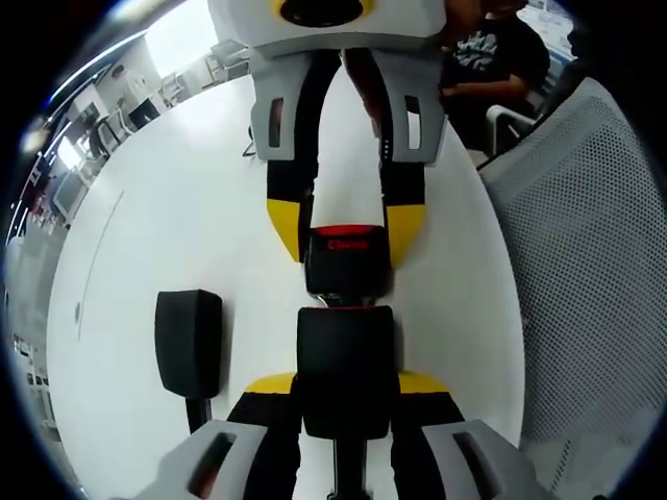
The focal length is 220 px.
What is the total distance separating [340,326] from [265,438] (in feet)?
0.211

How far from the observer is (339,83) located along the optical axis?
26.9 cm

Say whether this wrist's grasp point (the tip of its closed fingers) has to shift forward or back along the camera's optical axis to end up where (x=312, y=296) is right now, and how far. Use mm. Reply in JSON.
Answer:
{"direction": "forward", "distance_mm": 20}

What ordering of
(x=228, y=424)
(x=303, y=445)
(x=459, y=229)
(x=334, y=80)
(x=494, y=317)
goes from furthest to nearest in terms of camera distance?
(x=334, y=80) > (x=459, y=229) > (x=494, y=317) > (x=303, y=445) > (x=228, y=424)

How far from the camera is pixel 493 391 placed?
0.350ft

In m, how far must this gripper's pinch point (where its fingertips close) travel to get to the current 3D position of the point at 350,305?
0.037

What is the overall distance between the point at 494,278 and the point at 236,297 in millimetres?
189

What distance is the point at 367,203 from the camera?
0.544 ft

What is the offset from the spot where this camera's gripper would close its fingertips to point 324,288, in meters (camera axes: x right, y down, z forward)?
(-0.014, -0.046, 0.012)

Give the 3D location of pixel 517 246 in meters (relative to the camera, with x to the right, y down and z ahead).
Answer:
(0.159, -0.018, 0.155)

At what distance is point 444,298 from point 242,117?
1.107 ft

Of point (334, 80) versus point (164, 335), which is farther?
point (334, 80)

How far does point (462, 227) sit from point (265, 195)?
0.541ft

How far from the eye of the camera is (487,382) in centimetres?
11.0

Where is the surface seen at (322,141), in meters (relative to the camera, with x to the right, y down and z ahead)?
(-0.021, -0.128, 0.201)

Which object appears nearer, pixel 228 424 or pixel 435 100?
pixel 228 424

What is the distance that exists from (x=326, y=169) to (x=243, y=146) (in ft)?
0.381

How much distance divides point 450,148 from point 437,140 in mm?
138

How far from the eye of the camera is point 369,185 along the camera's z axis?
0.173 m

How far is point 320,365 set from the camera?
9.8cm

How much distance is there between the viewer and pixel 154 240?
16.8 centimetres

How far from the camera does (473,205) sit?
162 millimetres

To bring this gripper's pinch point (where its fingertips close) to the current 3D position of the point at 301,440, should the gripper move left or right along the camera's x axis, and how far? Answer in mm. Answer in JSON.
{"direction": "left", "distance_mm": 29}

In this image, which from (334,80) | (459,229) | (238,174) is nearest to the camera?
(459,229)

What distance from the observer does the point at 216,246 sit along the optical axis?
0.159 meters

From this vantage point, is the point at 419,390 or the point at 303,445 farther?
the point at 303,445

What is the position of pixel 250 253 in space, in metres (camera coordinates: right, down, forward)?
(-0.068, -0.009, 0.154)
